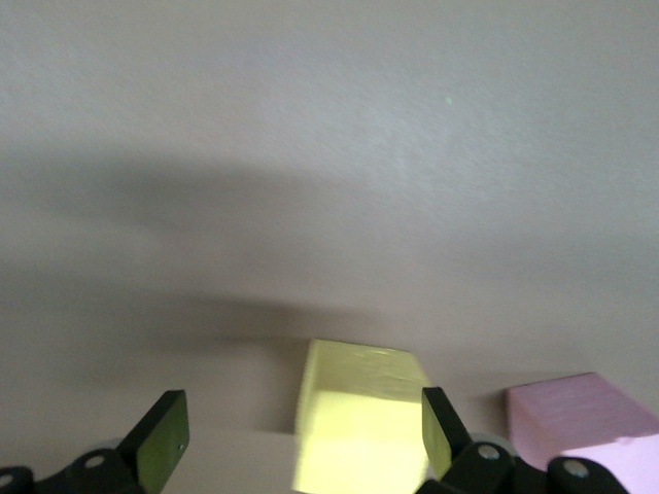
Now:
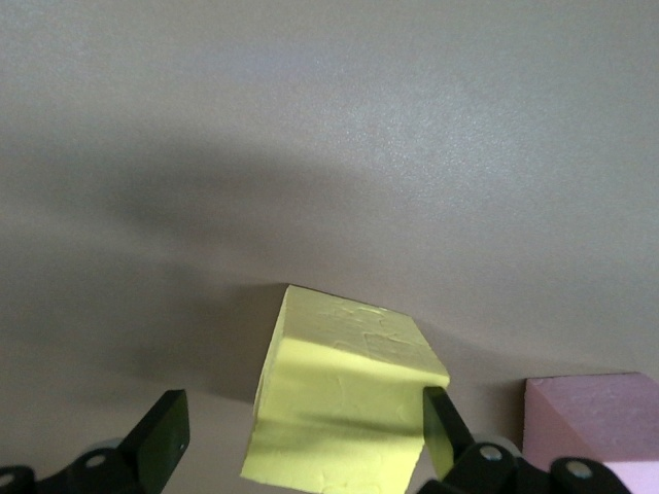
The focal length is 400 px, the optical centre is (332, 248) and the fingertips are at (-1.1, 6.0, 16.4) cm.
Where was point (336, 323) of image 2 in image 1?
[357, 370]
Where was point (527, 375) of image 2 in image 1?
[506, 385]
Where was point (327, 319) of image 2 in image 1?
[350, 368]
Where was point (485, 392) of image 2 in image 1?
[474, 403]
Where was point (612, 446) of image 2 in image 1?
[571, 437]
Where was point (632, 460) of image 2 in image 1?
[585, 446]
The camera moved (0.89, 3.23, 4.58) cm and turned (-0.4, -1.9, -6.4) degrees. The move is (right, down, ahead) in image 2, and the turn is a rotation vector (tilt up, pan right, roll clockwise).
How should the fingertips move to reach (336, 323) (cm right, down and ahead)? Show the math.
In image 1: (357, 370)
Lens distortion: small
Without the rotation = (357, 370) rotated by (0.4, 1.9, 6.4) degrees = (357, 370)
Disparity in y = 370 - 323 = 47 px
Pixels from centre = 370 - 248 = 122 px
Depth = (focal length * move down - pixels from centre * move ahead) / disparity = (400 * 3.23 - 122 * 4.58) / 47 = (1292 - 558.76) / 47 = 733.24 / 47 = 15.6 cm
Right of the camera = (x - centre x) * depth / focal length = (336 - 332) * 15.6 / 400 = 0.2 cm
Down from the camera = (y - centre y) * depth / focal length = (323 - 248) * 15.6 / 400 = 2.9 cm
Offset = (right, down, depth) - fingertips = (0.2, 2.9, 15.6) - (-1.1, 6.0, 16.4) = (1.3, -3.1, -0.8) cm
Is that point where the fingertips would close? no
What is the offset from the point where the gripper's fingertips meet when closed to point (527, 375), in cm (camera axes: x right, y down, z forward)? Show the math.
In image 1: (506, 385)
Lens distortion: small
Without the rotation = (506, 385) rotated by (0.4, 1.9, 6.4) degrees = (505, 403)
Disparity in y = 403 - 375 = 28 px
Pixels from centre = 403 - 248 = 155 px
Depth = (focal length * move down - pixels from centre * move ahead) / disparity = (400 * 3.23 - 155 * 4.58) / 28 = (1292 - 709.9) / 28 = 582.1 / 28 = 20.8 cm
Right of the camera = (x - centre x) * depth / focal length = (527 - 332) * 20.8 / 400 = 10.1 cm
Down from the camera = (y - centre y) * depth / focal length = (375 - 248) * 20.8 / 400 = 6.6 cm
Offset = (right, down, depth) - fingertips = (10.1, 6.6, 20.8) - (-1.1, 6.0, 16.4) = (11.2, 0.6, 4.4) cm
Is that point where the fingertips would close? no
